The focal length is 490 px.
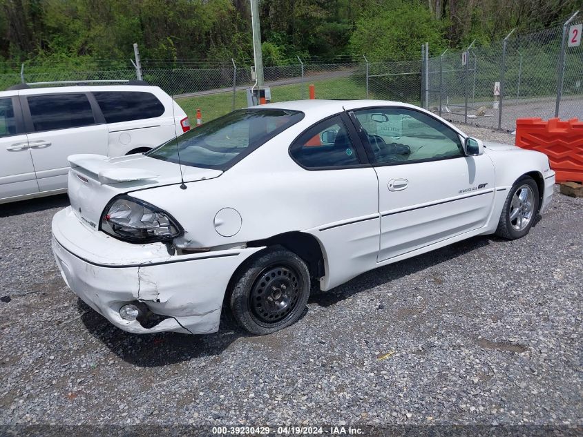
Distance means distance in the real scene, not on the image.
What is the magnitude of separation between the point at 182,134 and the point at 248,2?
114 feet

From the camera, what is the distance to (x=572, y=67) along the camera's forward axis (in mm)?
17664

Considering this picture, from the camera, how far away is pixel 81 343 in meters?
3.43

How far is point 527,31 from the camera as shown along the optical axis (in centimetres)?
2975

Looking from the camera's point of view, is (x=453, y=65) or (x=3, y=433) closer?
(x=3, y=433)

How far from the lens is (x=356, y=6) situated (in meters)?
43.4

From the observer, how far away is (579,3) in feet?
90.7

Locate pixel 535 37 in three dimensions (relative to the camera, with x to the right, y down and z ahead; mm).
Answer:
(8409, -6232, 16725)

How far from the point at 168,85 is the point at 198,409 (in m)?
16.3

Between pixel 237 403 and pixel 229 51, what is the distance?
31.3m

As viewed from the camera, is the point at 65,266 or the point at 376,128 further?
the point at 376,128

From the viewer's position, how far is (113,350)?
131 inches

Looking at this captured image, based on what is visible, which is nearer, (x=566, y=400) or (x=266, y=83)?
(x=566, y=400)

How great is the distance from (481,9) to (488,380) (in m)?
32.9

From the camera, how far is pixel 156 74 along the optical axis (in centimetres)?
1695

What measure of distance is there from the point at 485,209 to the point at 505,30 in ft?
99.8

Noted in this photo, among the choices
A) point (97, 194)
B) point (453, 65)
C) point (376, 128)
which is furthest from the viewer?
point (453, 65)

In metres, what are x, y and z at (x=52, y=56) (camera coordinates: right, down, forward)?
(-13.51, -9.16, 27.40)

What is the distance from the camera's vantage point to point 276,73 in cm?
2169

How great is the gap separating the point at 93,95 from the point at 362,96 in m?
16.6

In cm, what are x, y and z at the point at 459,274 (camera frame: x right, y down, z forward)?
(151, 50, 437)

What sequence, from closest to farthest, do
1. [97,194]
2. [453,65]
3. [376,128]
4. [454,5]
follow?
[97,194]
[376,128]
[453,65]
[454,5]

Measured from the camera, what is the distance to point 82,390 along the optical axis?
9.62ft
